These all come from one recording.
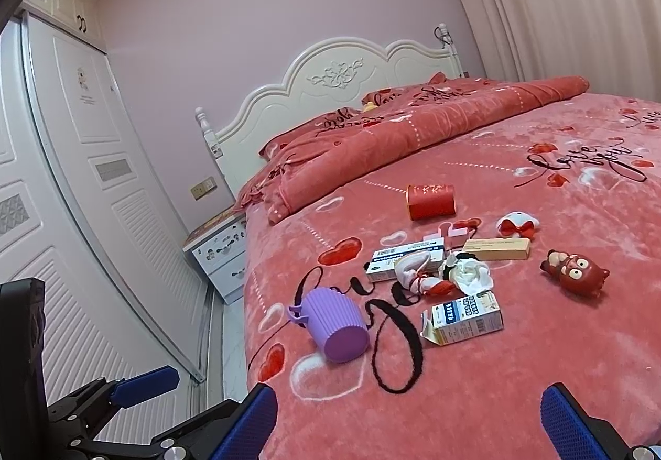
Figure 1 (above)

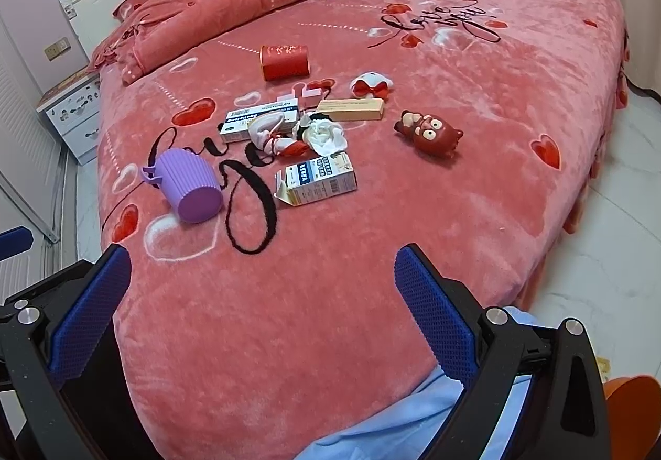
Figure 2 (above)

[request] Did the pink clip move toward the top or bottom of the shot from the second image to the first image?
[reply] Bottom
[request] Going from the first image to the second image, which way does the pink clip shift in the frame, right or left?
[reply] Left
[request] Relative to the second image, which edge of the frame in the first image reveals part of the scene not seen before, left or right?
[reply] Left
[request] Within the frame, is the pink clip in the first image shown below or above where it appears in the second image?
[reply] Below
